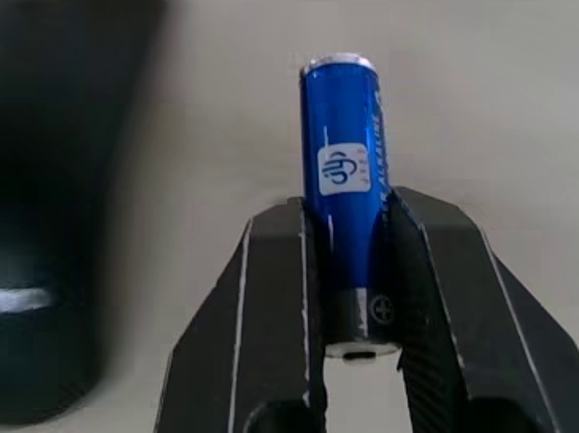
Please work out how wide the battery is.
11 millimeters
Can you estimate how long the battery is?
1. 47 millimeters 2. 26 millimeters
1. 47 millimeters
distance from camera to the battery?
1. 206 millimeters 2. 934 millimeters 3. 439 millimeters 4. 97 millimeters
4. 97 millimeters
